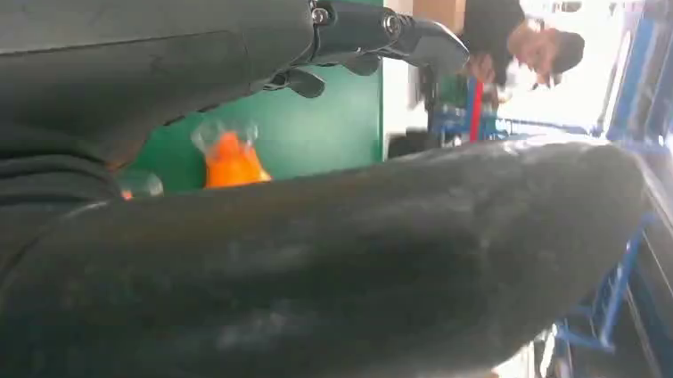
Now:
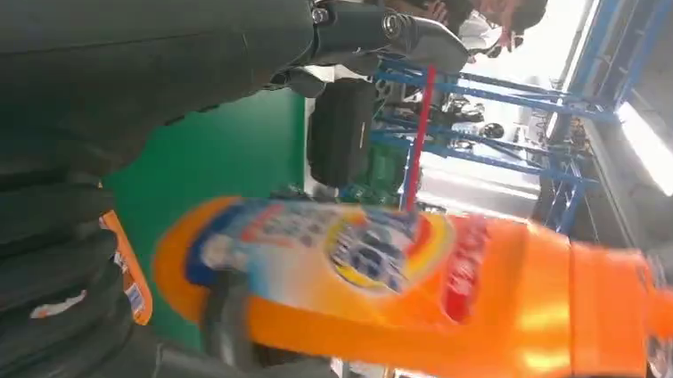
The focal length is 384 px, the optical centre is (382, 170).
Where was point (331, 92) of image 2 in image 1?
[401, 143]
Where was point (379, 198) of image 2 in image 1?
hidden
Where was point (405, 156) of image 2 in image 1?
hidden
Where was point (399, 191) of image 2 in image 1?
hidden
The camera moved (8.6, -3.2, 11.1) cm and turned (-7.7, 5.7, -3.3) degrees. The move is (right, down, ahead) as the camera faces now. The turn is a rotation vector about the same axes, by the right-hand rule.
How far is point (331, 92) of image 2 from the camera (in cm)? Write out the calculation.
In image 1: (401, 143)
Lens distortion: small
With the camera's turn undone = (401, 143) rotated by (7.7, -5.7, 3.3) degrees = (366, 90)
Shift in x = 366 - 331 = 35 px
Pixels from centre = 366 - 382 = -16 px
Depth = (focal length * move right - pixels from centre * move ahead) / shift = (384 * 8.6 - (-16) * 11.1) / 35 = (3302.4 - (-177.6)) / 35 = 3480 / 35 = 99.4 cm
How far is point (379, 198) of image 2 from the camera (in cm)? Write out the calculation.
In image 1: hidden, so can't triangulate
Estimated depth ~ 322.2 cm
